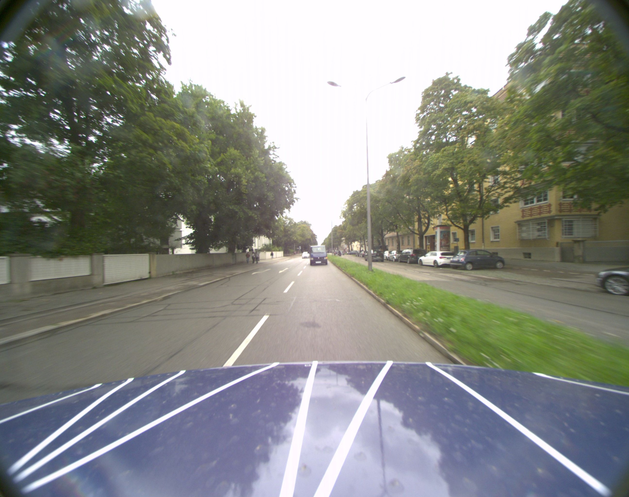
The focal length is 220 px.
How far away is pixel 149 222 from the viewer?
45.3 feet

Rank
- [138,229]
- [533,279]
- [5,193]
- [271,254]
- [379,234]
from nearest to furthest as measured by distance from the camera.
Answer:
[5,193]
[533,279]
[138,229]
[379,234]
[271,254]

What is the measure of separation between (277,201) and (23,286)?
16.4 metres

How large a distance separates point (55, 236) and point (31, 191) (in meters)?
2.17

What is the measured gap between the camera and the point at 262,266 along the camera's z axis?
26025mm

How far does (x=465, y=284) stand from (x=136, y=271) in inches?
690

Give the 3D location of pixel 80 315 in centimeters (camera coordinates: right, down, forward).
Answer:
(-711, 194, 668)

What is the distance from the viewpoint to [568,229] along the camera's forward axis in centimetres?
1852

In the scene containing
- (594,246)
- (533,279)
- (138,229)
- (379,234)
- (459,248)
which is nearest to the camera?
(533,279)

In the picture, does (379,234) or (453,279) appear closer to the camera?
(453,279)

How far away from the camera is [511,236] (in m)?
22.6

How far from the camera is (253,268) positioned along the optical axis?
22981 mm

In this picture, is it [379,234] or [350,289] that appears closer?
[350,289]

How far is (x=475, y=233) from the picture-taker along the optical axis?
28.1 metres

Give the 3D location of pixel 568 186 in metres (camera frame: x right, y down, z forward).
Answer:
(10.35, -2.65, 9.05)

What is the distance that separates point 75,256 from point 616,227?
36310 mm

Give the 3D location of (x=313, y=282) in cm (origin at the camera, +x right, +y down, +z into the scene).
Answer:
(-11, 167, 1177)

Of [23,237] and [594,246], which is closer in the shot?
[23,237]

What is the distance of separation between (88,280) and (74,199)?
13.2 ft

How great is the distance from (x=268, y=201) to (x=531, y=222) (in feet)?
78.2

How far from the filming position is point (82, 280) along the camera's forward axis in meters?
9.58

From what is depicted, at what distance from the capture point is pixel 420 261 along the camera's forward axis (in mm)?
21788

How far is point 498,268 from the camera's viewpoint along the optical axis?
622 inches
